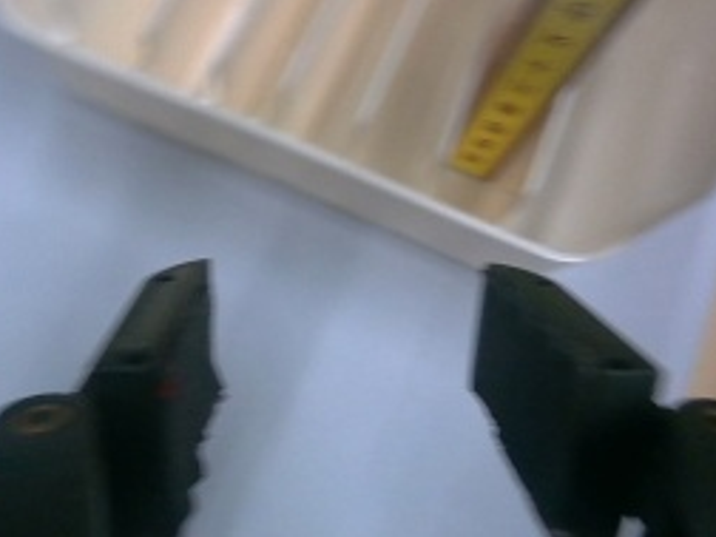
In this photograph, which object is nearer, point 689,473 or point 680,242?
point 689,473

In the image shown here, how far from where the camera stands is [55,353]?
0.21 metres

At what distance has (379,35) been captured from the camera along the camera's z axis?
26.9cm

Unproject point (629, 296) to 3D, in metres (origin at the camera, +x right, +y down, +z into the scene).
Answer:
(0.105, 0.011, 0.253)

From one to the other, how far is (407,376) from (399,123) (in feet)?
0.34

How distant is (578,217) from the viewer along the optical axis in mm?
244

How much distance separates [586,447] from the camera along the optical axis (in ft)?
0.26

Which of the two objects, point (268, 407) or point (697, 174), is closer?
point (697, 174)

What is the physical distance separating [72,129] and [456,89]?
0.520 feet

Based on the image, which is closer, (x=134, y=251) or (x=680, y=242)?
(x=134, y=251)

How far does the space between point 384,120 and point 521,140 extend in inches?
2.20

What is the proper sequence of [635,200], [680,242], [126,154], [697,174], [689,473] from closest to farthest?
[689,473], [697,174], [635,200], [126,154], [680,242]

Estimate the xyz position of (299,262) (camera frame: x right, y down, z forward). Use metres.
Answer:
(-0.023, -0.002, 0.237)

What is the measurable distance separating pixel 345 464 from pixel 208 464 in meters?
0.05

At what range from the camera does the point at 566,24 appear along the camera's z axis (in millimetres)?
175

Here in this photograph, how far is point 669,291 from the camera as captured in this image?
0.26 m

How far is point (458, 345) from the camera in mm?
237

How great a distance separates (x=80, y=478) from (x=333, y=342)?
17.4 cm

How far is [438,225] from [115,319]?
0.398 ft

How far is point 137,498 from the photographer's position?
2.94 inches

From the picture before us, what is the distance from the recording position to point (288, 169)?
0.705 ft

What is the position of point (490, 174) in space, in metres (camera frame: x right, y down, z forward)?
(0.052, -0.037, 0.257)

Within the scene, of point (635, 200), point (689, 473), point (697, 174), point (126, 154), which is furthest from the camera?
point (126, 154)
